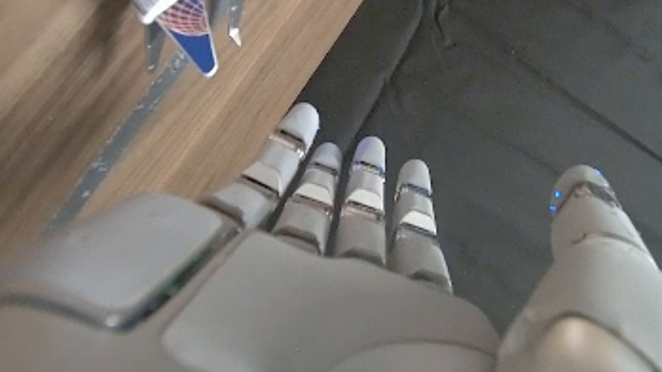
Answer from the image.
Q1. Which is the more faraway one, the surface at (x=171, y=63) or the surface at (x=524, y=209)? Answer in a sentence.
A1. It would be the surface at (x=524, y=209).

Q2. Which one is more in the foreground, the surface at (x=573, y=135) or the surface at (x=80, y=133)? Answer in a sentence.
A2. The closer one is the surface at (x=80, y=133).

Q3. Find the real distance, not the image one, between the surface at (x=655, y=217) and the surface at (x=80, y=133). No need to be exact. Answer in a sentence.
A3. It comes to 60 centimetres.

Q4. Say the depth of the surface at (x=539, y=35). No need to be exact. Answer in a sentence.
A4. The surface at (x=539, y=35) sits about 50 centimetres away.

